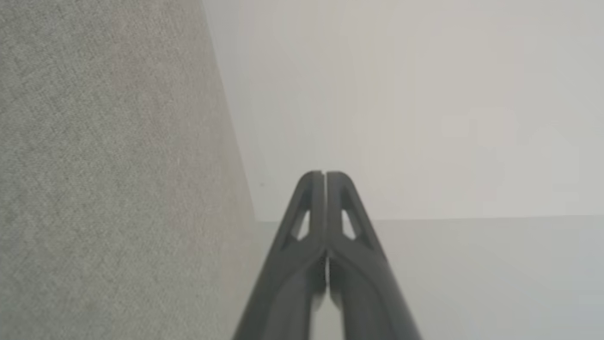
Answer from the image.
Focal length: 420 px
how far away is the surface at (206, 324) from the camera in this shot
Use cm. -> 35.7
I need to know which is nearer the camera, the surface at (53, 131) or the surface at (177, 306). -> surface at (53, 131)
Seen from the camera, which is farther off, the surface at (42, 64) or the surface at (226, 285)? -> surface at (226, 285)
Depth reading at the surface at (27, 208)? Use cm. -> 17.5
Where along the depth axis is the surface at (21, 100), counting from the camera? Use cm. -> 17.1
